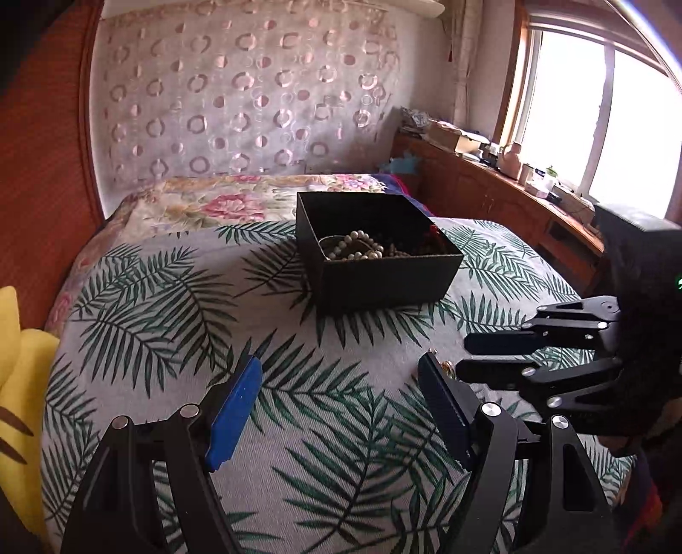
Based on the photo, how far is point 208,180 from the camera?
1.119 m

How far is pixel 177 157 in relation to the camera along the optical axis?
58.09 inches

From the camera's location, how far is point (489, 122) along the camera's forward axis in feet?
4.829

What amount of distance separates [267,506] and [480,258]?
367mm

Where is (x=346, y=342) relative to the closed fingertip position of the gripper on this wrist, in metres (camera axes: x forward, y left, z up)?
(0.068, -0.005, -0.006)

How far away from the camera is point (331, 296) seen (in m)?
0.199

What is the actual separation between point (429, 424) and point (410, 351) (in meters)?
0.062

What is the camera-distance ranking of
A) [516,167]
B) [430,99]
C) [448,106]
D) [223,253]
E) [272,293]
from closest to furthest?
[272,293]
[223,253]
[516,167]
[448,106]
[430,99]

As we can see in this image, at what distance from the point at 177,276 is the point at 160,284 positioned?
0.020 metres

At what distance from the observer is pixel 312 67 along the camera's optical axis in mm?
1380

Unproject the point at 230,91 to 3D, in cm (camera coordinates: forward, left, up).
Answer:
(131.7, 76.5, 138.0)

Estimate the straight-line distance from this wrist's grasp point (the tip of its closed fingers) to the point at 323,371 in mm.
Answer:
53

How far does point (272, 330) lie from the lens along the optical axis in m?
0.197

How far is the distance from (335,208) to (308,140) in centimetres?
186.9

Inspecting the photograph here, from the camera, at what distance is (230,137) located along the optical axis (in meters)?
1.552

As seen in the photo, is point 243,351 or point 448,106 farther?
point 448,106

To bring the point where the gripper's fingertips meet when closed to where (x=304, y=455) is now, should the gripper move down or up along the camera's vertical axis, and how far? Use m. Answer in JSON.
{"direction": "down", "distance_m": 0.062}

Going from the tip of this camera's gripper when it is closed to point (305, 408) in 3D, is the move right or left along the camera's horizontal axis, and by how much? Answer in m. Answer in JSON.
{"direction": "left", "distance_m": 0.022}

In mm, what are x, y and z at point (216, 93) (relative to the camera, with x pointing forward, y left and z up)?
(1287, 863, 1362)

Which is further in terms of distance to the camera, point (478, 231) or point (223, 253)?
point (478, 231)

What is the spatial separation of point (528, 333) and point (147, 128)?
219.5 cm

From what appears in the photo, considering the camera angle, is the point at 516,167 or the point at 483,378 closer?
the point at 483,378

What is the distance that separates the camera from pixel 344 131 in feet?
5.923

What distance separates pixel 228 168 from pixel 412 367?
6.631 feet

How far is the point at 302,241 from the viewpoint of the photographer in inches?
9.78

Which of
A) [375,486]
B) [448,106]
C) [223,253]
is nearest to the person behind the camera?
[375,486]

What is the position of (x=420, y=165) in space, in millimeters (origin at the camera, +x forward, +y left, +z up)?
(1763, -604, 939)
